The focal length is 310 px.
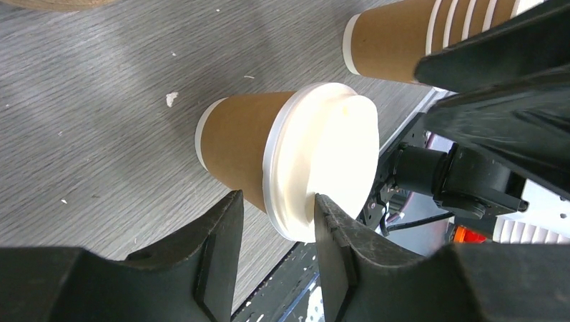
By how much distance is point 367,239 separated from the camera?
0.282 ft

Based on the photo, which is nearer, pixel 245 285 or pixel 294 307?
pixel 245 285

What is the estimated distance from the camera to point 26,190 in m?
0.150

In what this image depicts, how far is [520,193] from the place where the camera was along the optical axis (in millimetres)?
332

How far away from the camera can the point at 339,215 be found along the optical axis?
0.354ft

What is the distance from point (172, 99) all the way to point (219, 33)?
0.057 metres

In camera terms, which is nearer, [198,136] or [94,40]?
[94,40]

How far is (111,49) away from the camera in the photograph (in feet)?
0.539

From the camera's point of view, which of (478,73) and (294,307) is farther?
(294,307)

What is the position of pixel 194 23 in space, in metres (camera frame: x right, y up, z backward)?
(-0.058, 0.088, -0.194)

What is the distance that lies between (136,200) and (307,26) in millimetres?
198

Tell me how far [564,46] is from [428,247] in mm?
589

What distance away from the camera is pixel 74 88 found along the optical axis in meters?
0.156

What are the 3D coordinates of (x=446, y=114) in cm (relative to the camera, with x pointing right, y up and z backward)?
(7.1, 2.0, -13.5)

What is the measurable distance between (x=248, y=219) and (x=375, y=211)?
0.728 ft

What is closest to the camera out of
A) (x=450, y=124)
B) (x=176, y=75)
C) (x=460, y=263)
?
(x=460, y=263)

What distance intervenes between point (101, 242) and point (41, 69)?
0.099m

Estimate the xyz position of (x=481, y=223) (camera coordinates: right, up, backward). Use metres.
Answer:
(0.428, -0.135, -0.670)

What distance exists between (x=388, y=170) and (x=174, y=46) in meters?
0.326

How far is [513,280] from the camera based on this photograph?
0.104 feet

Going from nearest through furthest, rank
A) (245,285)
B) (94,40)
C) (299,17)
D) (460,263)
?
(460,263) → (94,40) → (299,17) → (245,285)

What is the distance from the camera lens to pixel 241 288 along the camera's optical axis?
0.276 metres

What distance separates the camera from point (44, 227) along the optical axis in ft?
0.521
